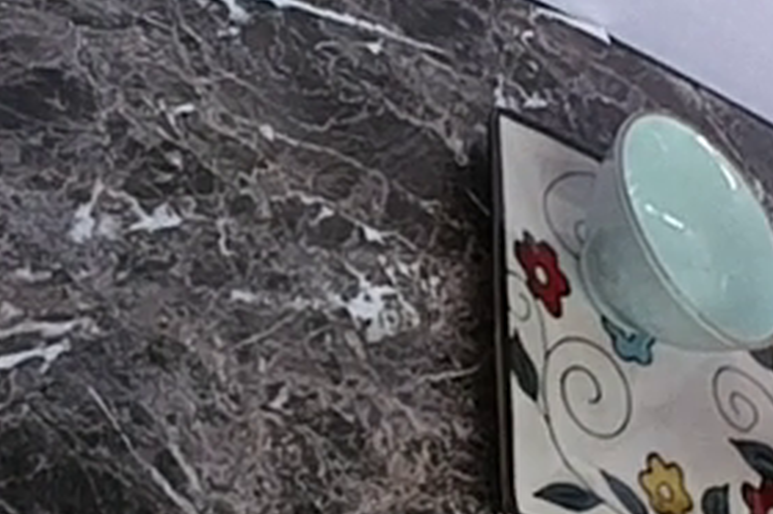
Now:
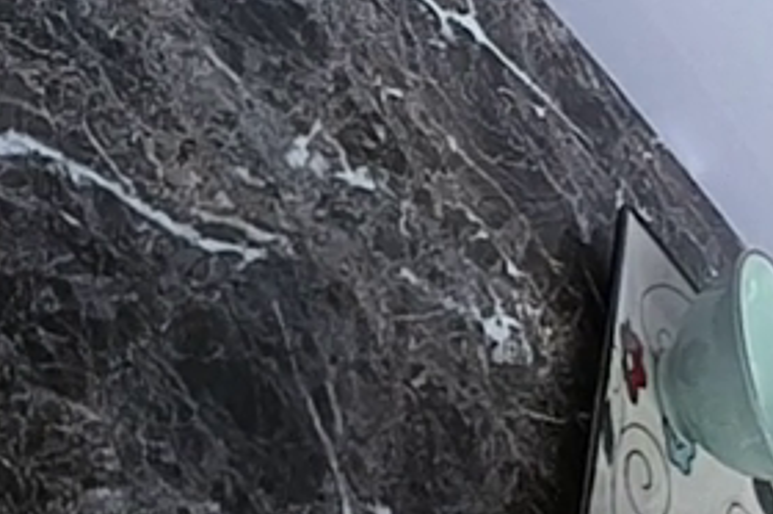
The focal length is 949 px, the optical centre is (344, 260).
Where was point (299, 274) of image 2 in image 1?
[111, 349]
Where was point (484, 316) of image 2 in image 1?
[347, 299]
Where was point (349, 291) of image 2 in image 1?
[173, 342]
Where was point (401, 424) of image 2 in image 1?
[269, 452]
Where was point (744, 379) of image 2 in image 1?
[650, 264]
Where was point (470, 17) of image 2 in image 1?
out of view
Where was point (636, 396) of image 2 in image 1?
[559, 309]
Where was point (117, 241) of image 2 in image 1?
out of view
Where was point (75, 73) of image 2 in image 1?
out of view
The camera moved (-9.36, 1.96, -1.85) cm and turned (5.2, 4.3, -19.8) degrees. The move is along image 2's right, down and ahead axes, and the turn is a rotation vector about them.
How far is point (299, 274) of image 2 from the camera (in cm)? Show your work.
Same point in image 1: (111, 349)
Lens distortion: small
Without the rotation = (111, 349) rotated by (-5.2, -4.3, 19.8) degrees = (1, 338)
Shift in x = 1 - 299 = -298 px
Pixels from centre = 1 - 344 = -343 px
Depth = (focal length * move right - pixels from centre * move ahead) / shift = (949 * (-9.36) - (-343) * (-1.85)) / (-298) = (-8882.64 - 634.55) / (-298) = -9517.19 / (-298) = 31.9 cm
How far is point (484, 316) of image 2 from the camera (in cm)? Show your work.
Same point in image 1: (347, 299)
Lens distortion: small
Without the rotation = (347, 299) rotated by (-5.2, -4.3, 19.8) degrees = (248, 371)
Shift in x = 248 - 484 = -236 px
Pixels from centre = 248 - 344 = -96 px
Depth = (focal length * move right - pixels from centre * move ahead) / shift = (949 * (-9.36) - (-96) * (-1.85)) / (-236) = (-8882.64 - 177.6) / (-236) = -9060.24 / (-236) = 38.4 cm
